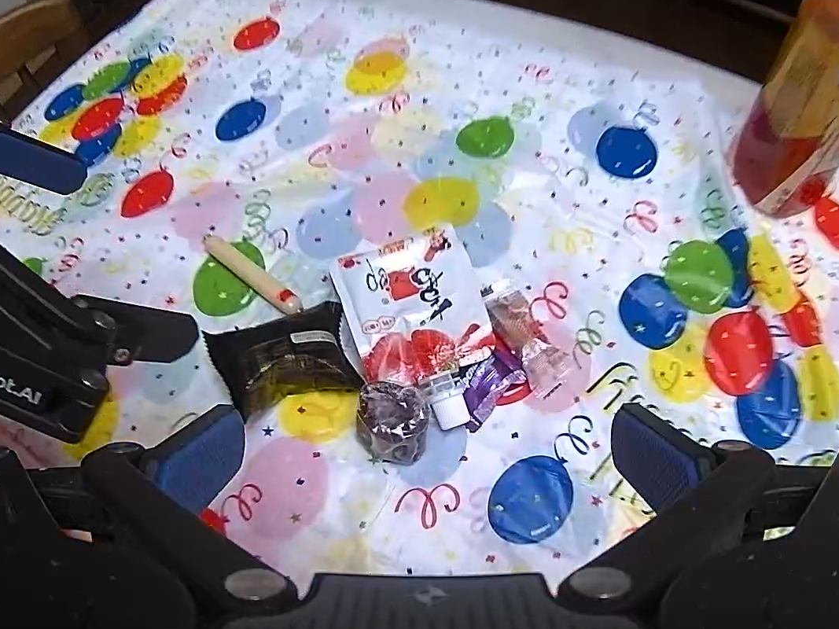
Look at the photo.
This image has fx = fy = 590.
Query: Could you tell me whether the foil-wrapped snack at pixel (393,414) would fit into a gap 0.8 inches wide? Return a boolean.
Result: False
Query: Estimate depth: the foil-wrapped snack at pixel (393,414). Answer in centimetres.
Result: Approx. 26.1 centimetres
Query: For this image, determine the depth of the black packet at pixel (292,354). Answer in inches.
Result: Approx. 10.9 inches
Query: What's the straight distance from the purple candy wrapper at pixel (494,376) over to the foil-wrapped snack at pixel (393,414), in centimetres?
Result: Approx. 5.8 centimetres
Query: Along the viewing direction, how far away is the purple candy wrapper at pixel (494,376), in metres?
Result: Approx. 0.290 metres
